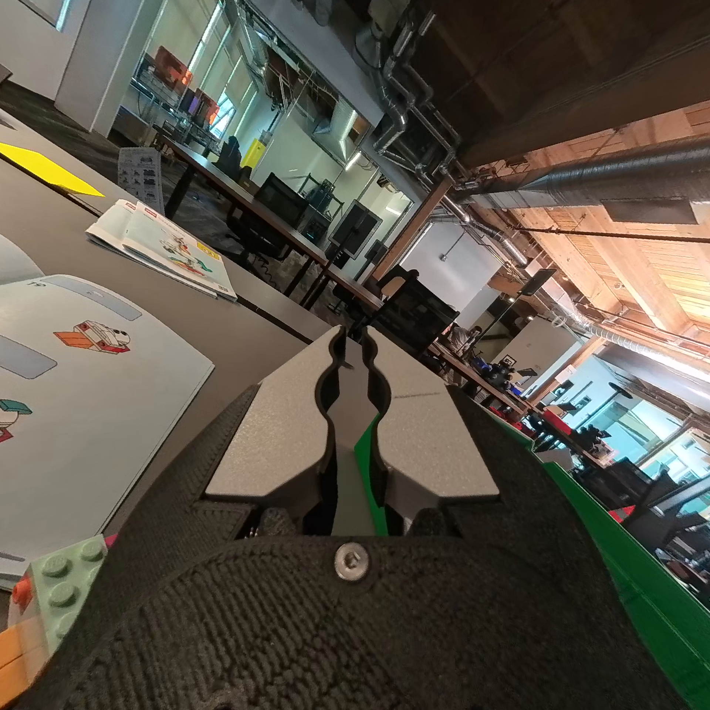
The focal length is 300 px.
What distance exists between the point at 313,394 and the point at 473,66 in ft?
14.830

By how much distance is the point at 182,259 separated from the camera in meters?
0.379

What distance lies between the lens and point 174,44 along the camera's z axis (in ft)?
14.758

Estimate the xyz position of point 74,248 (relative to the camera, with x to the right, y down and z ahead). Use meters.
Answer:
(-0.242, -0.092, 0.257)

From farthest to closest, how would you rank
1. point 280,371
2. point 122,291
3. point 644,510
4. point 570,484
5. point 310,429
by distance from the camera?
point 644,510, point 570,484, point 122,291, point 280,371, point 310,429

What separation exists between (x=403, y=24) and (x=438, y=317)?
3.212 meters

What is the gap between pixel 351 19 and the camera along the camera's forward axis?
368.4 centimetres

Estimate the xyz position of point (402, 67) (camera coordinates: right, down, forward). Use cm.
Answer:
(59.3, -361.5, 374.5)

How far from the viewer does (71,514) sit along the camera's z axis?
0.113 m

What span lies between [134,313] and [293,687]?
0.808ft

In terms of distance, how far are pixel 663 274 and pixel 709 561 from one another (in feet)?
14.984

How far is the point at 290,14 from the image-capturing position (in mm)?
3612

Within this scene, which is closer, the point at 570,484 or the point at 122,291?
the point at 122,291

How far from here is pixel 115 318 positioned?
0.199 meters

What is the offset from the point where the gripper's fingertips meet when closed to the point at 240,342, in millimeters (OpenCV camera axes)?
(-119, 1, 158)

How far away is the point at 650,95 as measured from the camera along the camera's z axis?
2.035 m

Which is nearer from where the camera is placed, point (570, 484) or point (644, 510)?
point (570, 484)

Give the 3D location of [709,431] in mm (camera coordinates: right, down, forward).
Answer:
(5638, 1219, 4733)

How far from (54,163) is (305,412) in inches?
20.88

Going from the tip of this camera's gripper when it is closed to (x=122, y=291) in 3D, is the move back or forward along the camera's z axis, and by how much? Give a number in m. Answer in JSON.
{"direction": "forward", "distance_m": 0.099}

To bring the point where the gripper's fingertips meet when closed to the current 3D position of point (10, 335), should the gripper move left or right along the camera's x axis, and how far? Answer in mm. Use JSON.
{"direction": "left", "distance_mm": 169}

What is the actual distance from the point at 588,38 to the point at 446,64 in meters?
1.725

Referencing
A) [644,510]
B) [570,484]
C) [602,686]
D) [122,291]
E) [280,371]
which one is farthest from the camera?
[644,510]

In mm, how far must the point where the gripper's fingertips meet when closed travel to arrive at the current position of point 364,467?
153

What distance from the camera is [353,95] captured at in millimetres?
4037

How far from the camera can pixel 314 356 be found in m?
0.109

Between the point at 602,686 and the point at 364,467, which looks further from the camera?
the point at 364,467
